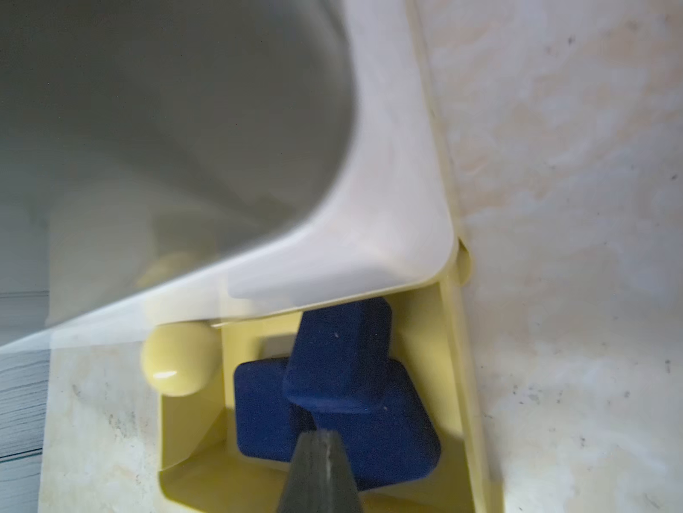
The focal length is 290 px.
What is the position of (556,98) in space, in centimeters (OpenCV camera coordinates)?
(10.5, -7.2, 15.6)

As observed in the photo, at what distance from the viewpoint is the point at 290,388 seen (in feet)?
0.442

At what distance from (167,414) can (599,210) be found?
0.265m

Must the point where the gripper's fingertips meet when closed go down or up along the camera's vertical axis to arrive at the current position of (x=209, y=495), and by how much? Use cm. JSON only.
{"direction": "down", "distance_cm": 8.0}

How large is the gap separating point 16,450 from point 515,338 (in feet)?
2.492

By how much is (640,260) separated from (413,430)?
12.0 centimetres

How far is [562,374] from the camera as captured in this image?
5.51 inches

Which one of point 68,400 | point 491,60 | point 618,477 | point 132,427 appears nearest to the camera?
point 618,477

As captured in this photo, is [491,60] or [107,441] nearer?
[491,60]

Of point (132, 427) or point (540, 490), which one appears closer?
point (540, 490)

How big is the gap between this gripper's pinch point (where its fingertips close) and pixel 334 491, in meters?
0.030

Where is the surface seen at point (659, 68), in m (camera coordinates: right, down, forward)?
(0.135, -0.075, 0.140)

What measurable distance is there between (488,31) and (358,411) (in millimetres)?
202

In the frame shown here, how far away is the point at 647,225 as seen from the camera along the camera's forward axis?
13.4 centimetres

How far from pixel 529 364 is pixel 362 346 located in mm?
85

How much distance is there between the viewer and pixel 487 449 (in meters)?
0.149

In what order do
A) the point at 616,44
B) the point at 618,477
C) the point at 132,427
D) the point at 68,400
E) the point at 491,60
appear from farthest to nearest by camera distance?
1. the point at 68,400
2. the point at 132,427
3. the point at 491,60
4. the point at 616,44
5. the point at 618,477

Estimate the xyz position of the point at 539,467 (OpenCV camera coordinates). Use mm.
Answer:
(93, 93, 139)

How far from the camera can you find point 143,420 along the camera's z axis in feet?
0.982

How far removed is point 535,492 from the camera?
0.453ft

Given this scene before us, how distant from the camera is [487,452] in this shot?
0.149 m

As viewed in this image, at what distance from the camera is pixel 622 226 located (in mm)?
138

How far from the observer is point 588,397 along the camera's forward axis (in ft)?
0.442

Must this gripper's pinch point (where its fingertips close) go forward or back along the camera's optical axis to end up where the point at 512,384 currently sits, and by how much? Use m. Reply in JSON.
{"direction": "forward", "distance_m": 0.056}

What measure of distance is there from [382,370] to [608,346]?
0.099 m

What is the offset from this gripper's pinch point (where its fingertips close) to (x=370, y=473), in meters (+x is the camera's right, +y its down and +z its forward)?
(0.021, 0.044, 0.045)

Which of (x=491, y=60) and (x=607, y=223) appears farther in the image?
(x=491, y=60)
